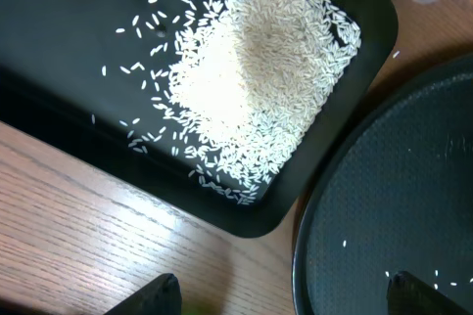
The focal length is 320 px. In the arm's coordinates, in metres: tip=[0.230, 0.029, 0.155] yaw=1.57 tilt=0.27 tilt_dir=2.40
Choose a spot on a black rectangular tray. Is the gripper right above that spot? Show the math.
Black rectangular tray: pixel (44, 42)
Spot straight below the gripper: (245, 167)
Error right in the image ≈ -0.130 m
Error up in the image ≈ 0.089 m
Image right, in the arm's axes = (cos(yaw), sin(yaw)) = (cos(1.57), sin(1.57)) = (0.001, 1.000)
Image up, in the arm's axes = (-sin(yaw), cos(yaw)) = (-1.000, 0.001)
Move = error right × image right + error up × image up = -0.130 × (0.001, 1.000) + 0.089 × (-1.000, 0.001) = (-0.089, -0.130) m
Goal = tip + move = (0.230, 0.029) + (-0.089, -0.130) = (0.141, -0.101) m
Length of the move = √((-0.089)² + (-0.130)²) = 0.158 m
Lined up (within 0.02 m)? 0.158 ≥ 0.02, so no
